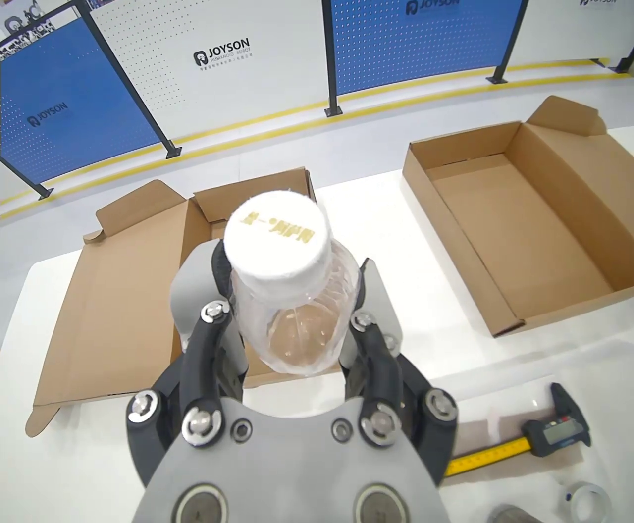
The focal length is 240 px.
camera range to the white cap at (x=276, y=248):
0.081 m
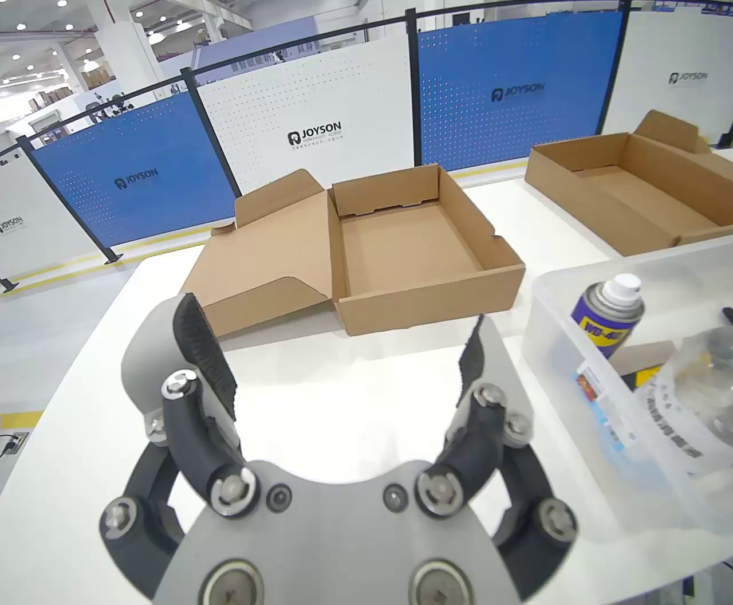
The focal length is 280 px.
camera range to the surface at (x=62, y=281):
2.520 m
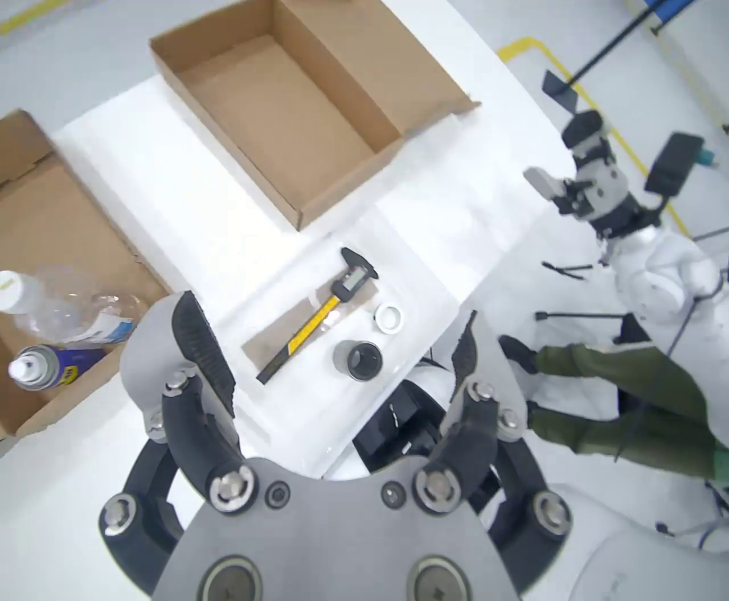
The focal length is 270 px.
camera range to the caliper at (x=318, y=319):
0.396 m
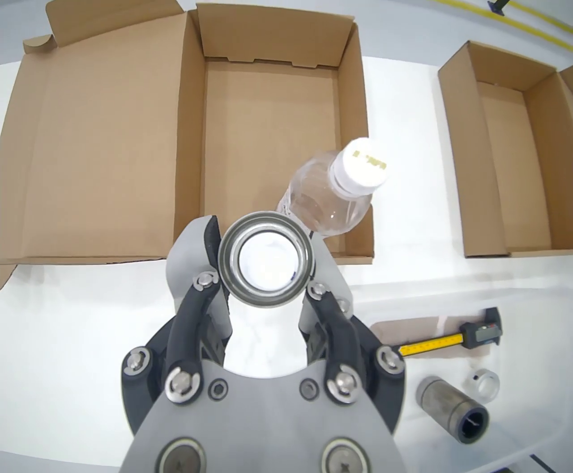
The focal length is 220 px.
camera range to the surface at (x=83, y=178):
0.234 m
